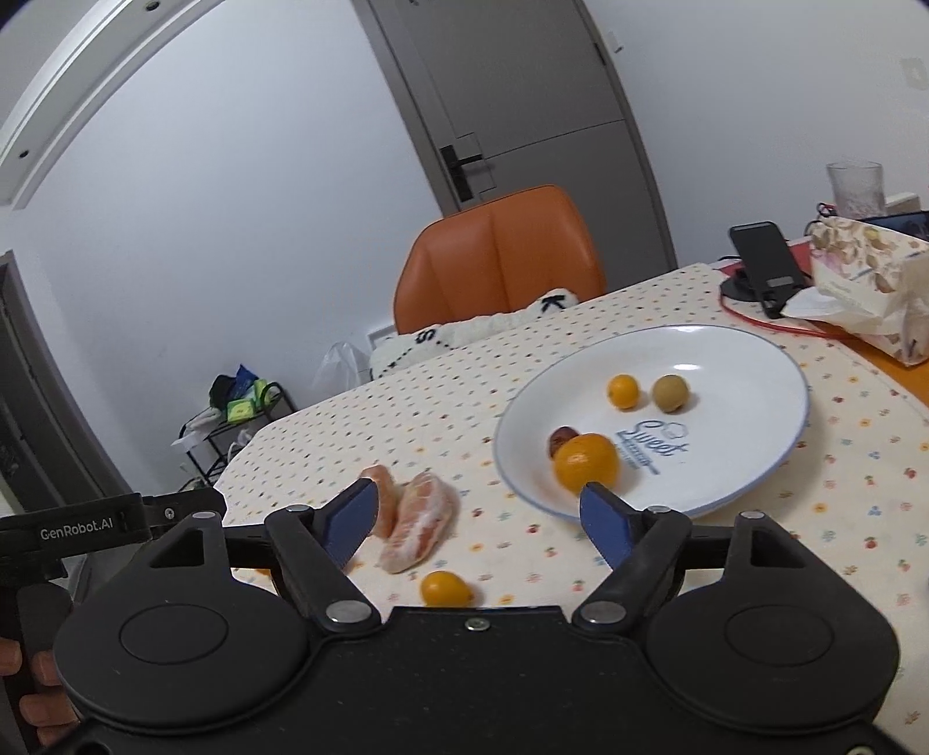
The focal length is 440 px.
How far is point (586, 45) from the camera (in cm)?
132.8
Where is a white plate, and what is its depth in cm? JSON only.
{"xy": [732, 372], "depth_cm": 27.4}
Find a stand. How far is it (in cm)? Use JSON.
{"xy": [767, 265], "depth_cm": 35.9}
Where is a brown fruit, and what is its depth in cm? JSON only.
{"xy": [671, 392], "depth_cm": 28.1}
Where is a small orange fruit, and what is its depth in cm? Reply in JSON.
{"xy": [623, 389], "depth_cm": 30.2}
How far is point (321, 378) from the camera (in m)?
1.64
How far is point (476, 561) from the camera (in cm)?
24.7
